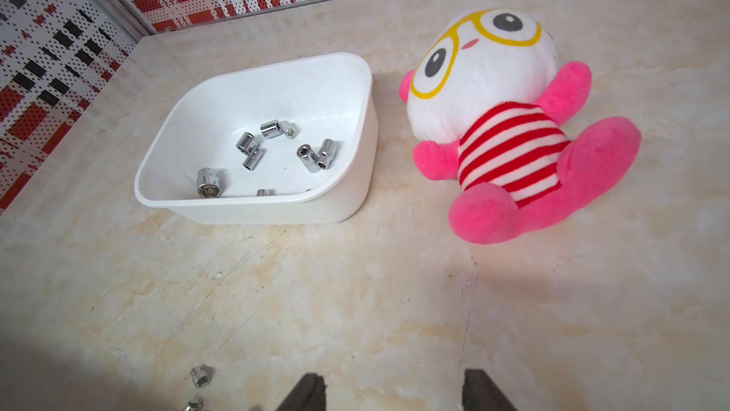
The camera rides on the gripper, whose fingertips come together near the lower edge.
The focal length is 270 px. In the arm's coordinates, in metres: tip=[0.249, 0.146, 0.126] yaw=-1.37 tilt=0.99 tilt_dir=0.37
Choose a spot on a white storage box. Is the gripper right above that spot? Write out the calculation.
White storage box: pixel (269, 210)
Going straight down, the gripper lands at: (431, 397)
Error right in the picture: about -0.129 m
Error up in the picture: about 0.135 m
Picture right, in the arm's axes = (cos(yaw), sin(yaw)) = (cos(-1.37), sin(-1.37)) = (0.199, -0.980)
Picture up, in the arm's axes = (-sin(yaw), cos(yaw)) = (0.980, 0.199)
Move = error right * picture right + error up * picture up = -0.129 * (0.199, -0.980) + 0.135 * (0.980, 0.199) = (0.107, 0.153) m
Target = tip + move = (0.249, 0.146) + (0.107, 0.153) = (0.356, 0.299) m
Length of the move = sqrt(0.107^2 + 0.153^2) = 0.187 m
Lined up (within 0.02 m)? 0.187 >= 0.02, so no
